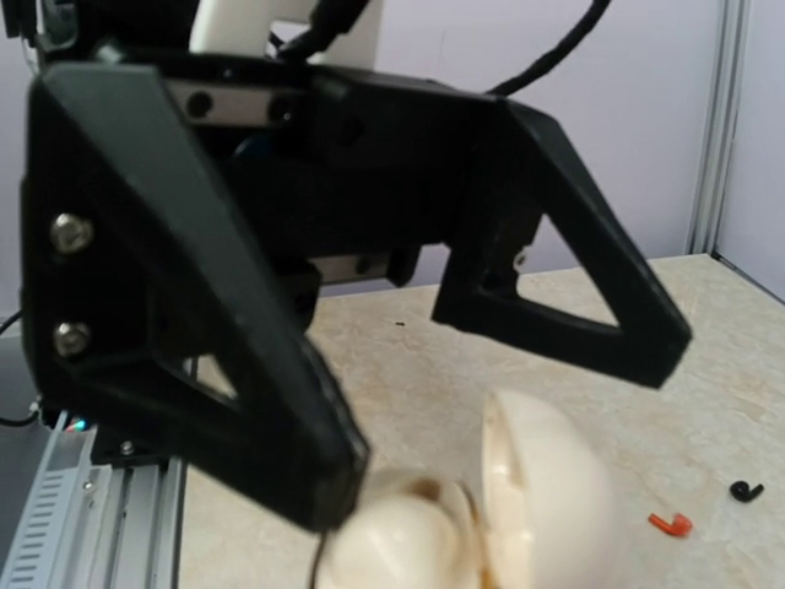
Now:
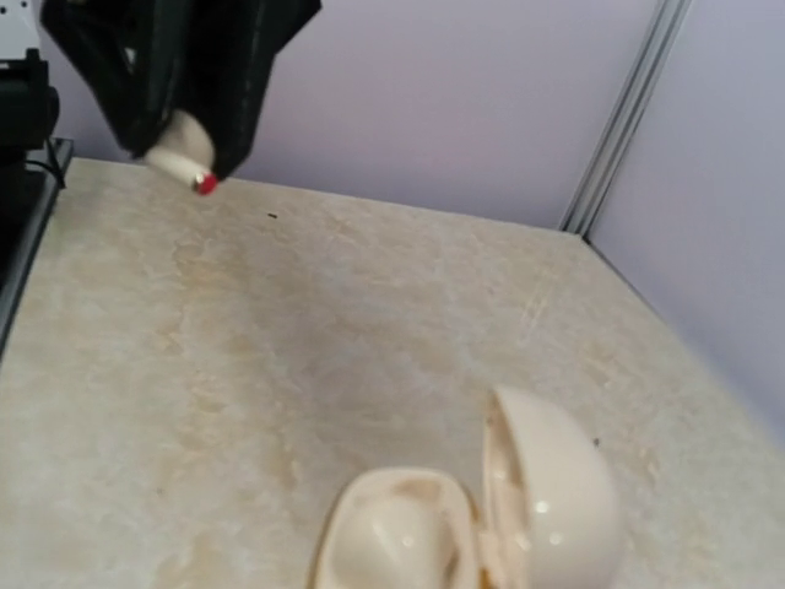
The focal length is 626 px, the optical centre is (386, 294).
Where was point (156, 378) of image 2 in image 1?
hidden
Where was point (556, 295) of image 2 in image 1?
[694, 330]
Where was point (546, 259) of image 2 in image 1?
[678, 292]
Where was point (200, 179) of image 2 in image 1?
moved
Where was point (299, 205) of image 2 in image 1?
[424, 305]
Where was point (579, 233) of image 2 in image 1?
[706, 252]
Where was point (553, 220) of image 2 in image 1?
[678, 245]
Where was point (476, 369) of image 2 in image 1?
[626, 438]
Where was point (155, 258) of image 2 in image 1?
hidden
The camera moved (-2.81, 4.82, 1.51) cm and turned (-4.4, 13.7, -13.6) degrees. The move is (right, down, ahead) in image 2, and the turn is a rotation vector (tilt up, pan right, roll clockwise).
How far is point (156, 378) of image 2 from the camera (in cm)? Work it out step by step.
In image 1: hidden, so can't triangulate
Depth by eye ≈ 41.0 cm
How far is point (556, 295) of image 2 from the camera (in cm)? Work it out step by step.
In image 1: (694, 330)
Lens distortion: too large to triangulate
Depth by eye ≈ 72.0 cm
